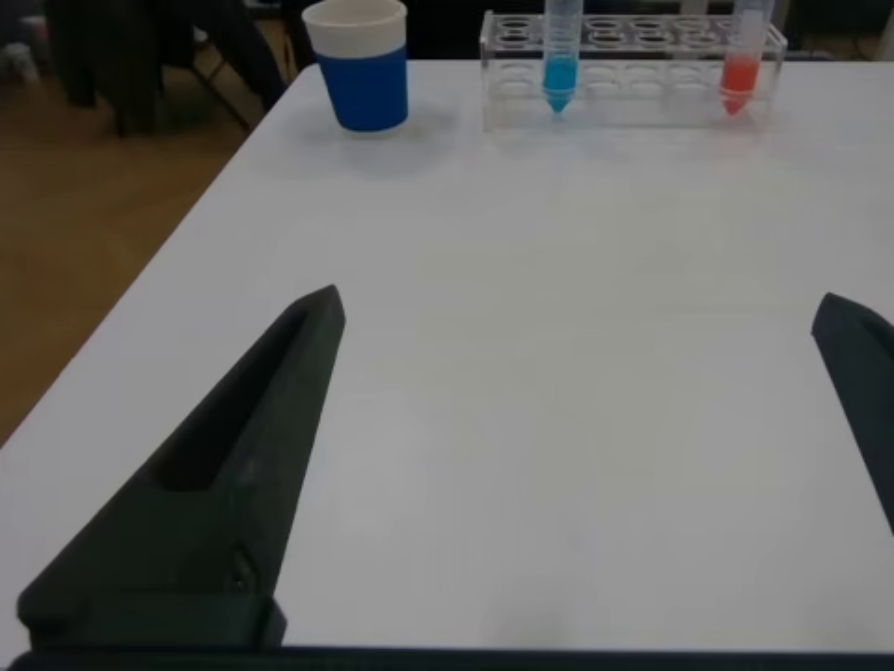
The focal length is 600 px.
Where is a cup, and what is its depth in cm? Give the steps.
Pixel: (356, 27)
Edges: (318, 66), (404, 64)
Size in the image = √((404 - 318)² + (66 - 64)²) = 86 px
Physical size ≈ 6.4 cm
Distance = focal length · physical size / size in the image = 600 · 6.4 / 86 = 44.7 cm
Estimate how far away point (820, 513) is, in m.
0.246
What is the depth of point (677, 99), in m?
0.500
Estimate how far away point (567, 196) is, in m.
0.425
